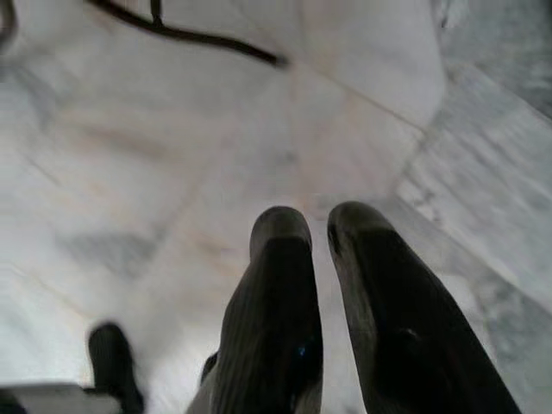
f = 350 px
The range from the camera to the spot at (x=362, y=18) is 28.4 inches.
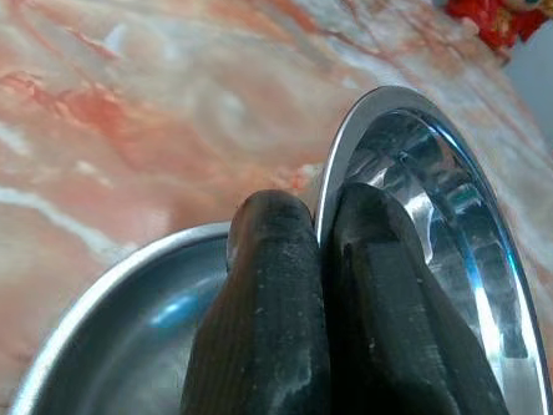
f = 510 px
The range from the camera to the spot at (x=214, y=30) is 13.6 inches.
